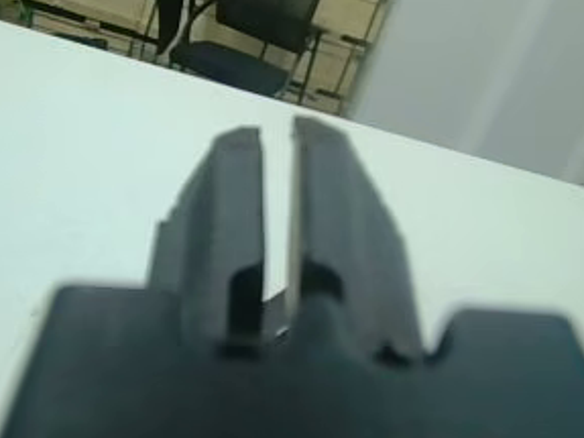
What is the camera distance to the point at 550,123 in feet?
11.217

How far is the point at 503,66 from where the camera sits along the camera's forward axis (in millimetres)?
3281

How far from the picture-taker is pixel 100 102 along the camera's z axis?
0.512 meters

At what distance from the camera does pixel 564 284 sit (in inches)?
19.59

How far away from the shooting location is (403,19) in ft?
10.403

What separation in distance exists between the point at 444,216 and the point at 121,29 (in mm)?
2886

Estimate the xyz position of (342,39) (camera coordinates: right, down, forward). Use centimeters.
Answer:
(30.1, -106.1, 350.5)

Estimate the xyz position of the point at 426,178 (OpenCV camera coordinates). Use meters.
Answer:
(0.139, -0.043, 0.626)

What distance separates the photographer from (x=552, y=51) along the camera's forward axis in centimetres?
324.9

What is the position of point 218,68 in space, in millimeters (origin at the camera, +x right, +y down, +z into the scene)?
(-325, -669, 2624)

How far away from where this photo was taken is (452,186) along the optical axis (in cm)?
63.5

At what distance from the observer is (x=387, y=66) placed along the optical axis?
327.1 centimetres

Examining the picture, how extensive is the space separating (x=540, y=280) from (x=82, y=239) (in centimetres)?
35.5

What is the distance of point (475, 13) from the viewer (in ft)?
10.364

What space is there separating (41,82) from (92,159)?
14.6 cm
